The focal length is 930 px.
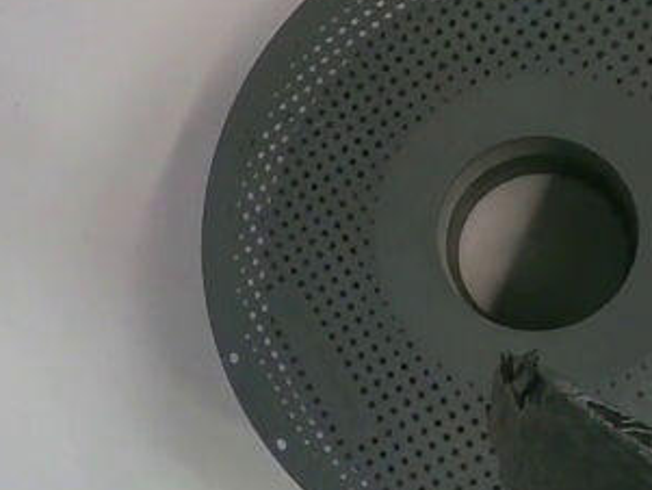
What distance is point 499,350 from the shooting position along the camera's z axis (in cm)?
26.7

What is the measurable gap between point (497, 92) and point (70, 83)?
19.3cm

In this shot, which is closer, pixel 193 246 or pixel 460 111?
pixel 460 111

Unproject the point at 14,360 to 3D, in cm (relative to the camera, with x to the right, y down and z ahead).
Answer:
(-13.1, 4.9, 37.8)

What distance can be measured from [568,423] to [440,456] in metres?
0.153

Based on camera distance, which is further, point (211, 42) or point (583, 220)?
point (211, 42)

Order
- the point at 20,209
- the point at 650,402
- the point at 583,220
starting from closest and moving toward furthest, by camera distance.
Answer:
the point at 650,402 < the point at 583,220 < the point at 20,209

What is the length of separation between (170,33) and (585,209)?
0.175 meters

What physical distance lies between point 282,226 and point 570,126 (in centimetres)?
8.7

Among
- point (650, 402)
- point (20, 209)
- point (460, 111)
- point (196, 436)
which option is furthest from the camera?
point (20, 209)

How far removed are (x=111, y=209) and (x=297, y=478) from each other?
151mm

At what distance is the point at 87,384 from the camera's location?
1.207ft

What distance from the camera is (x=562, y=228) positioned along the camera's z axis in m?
0.329

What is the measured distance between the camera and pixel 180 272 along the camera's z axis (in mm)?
363

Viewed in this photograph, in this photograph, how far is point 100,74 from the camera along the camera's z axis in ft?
1.251

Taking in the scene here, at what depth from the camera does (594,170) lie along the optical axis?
287mm

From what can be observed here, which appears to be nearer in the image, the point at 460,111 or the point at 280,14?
the point at 460,111

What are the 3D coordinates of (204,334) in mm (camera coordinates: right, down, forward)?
(-48, 35, 358)

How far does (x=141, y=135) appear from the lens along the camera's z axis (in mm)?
374

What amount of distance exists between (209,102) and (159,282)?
74 mm

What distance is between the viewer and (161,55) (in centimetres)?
37.5

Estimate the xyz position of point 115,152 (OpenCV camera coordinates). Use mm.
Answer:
(-87, -38, 376)

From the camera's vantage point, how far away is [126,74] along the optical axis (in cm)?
37.9
